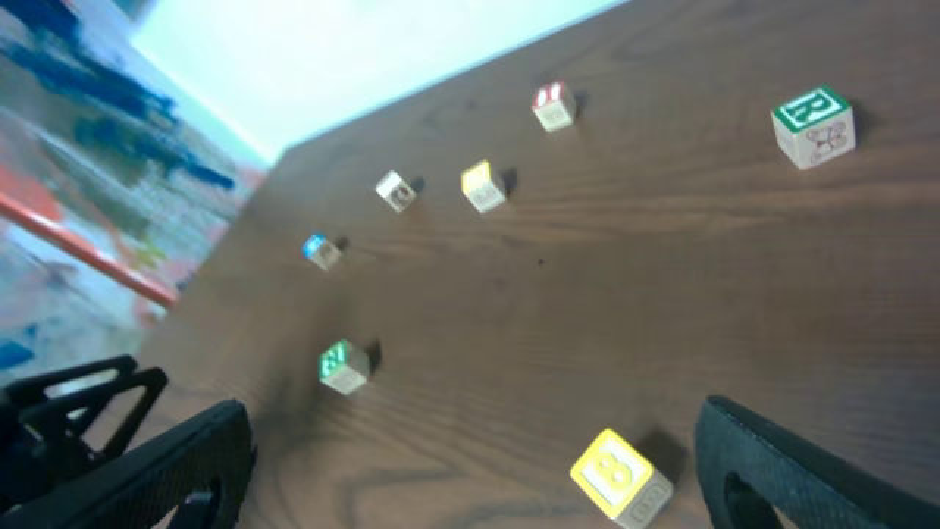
Operator: Test item: indicate whether the green cube near (344,360) is located left or right of the gripper.
Robot: left
Operator: How far laterally do the gripper fingers have to travel to be aligned with the yellow block near (475,177)?
Robot: 0.006m to the right
Operator: Along the direction of approach, how far does the yellow block near (475,177) lie ahead of the tips?
Robot: 0.360m
